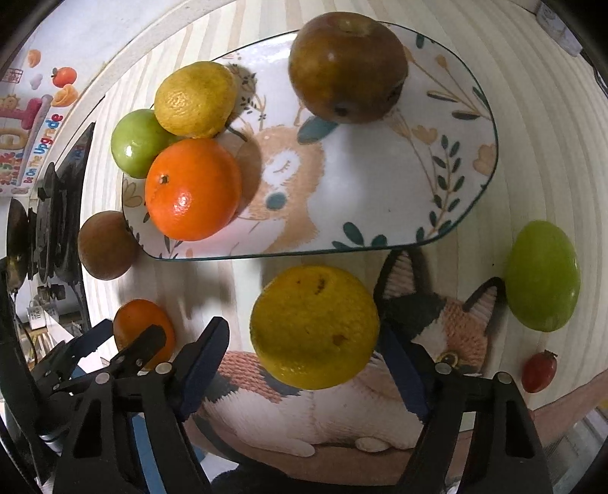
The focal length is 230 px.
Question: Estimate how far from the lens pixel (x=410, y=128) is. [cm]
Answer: 11.2 centimetres

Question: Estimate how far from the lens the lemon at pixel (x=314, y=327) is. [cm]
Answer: 8.6 centimetres

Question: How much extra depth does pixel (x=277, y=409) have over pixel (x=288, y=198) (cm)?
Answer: 2.3 centimetres

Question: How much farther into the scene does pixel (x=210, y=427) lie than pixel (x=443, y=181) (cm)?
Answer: 8.0 centimetres

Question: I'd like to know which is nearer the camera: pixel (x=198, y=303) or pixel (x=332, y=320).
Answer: Pixel (x=332, y=320)

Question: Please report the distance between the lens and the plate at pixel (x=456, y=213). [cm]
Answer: 9.2 centimetres

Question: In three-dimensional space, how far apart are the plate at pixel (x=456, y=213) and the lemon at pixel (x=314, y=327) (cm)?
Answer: 8.3 centimetres

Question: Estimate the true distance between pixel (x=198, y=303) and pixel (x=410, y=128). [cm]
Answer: 19.4 centimetres

